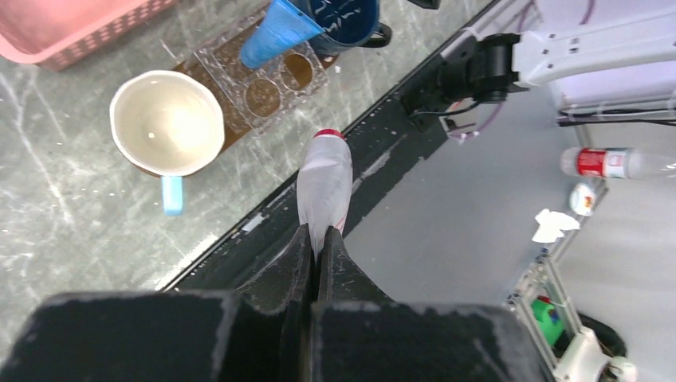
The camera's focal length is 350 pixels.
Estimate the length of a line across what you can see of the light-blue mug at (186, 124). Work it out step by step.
Actual size ≈ 8.1 cm
Opposite edges: (132, 163), (217, 102)
Size in the image = sqrt((217 - 132)^2 + (163 - 102)^2) = 105 px
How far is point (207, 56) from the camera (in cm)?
30.7
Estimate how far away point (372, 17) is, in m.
0.385
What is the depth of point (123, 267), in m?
0.386
